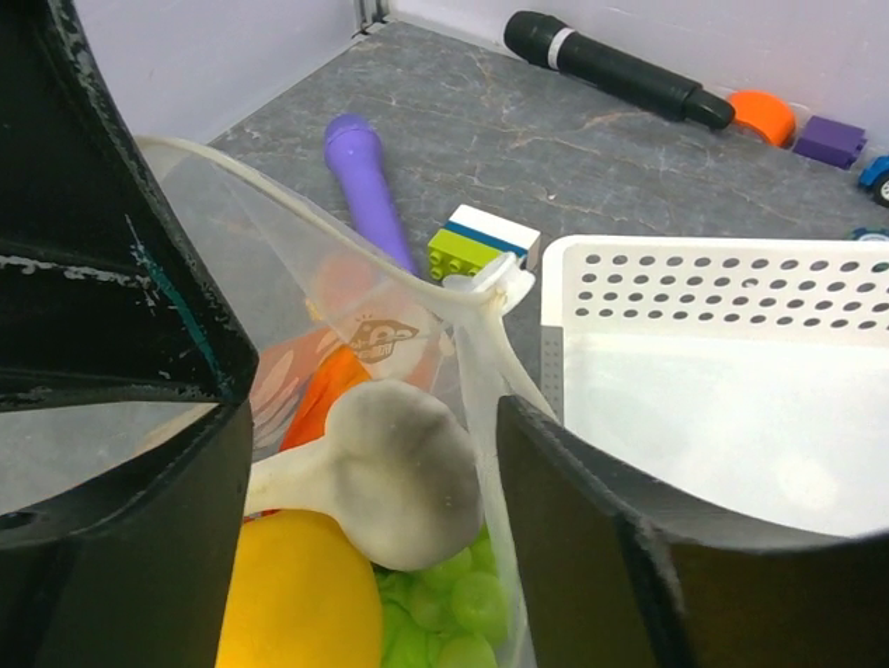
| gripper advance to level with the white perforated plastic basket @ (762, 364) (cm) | 14.1 |
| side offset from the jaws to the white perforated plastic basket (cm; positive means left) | -23.6 |
